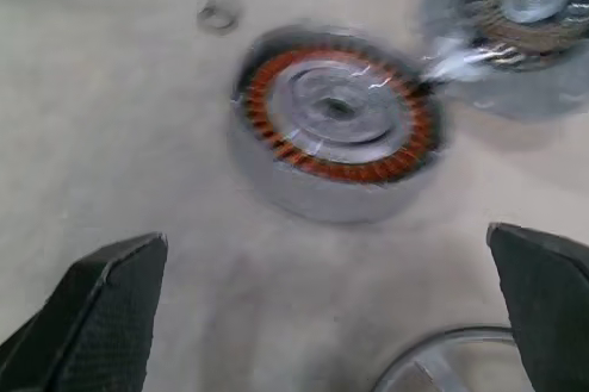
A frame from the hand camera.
Looking at the picture, what's the actual width of the thick grey round drum at (335, 122), in cm? A rough figure will do. Answer: My estimate is 8 centimeters.
Work out how far the thick grey round drum at (335, 122) is from the camera's viewpoint. [cm] A rough figure will do. Answer: The depth is 18 centimeters.
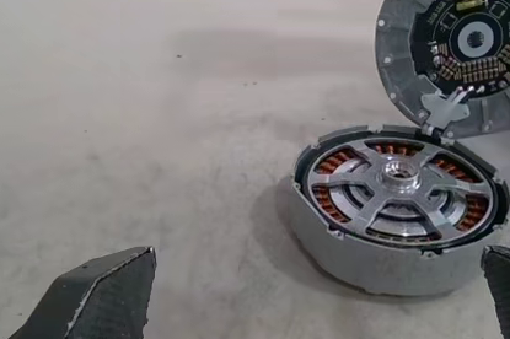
Looking at the picture, what's the actual width of the low round motor housing at (396, 211), in cm? A rough figure will do. Answer: My estimate is 8 centimeters.
Work out how far the low round motor housing at (396, 211) is from the camera's viewpoint. [cm] A rough figure will do. Answer: The depth is 19 centimeters.
